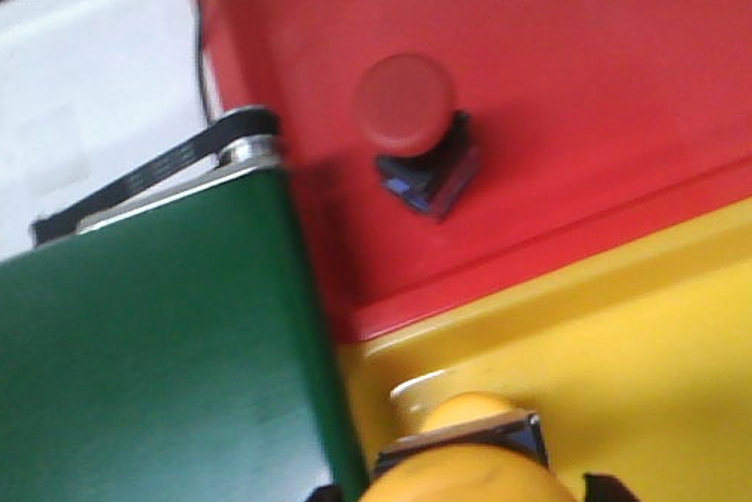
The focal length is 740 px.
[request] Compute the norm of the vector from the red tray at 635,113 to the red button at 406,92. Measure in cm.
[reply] 12.1 cm.
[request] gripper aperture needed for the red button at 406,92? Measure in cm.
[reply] 3.7 cm.
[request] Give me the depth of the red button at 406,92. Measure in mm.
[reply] 273 mm.
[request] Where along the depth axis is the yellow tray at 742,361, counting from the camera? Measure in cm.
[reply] 31.7 cm.
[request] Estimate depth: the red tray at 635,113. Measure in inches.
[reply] 13.4 in.
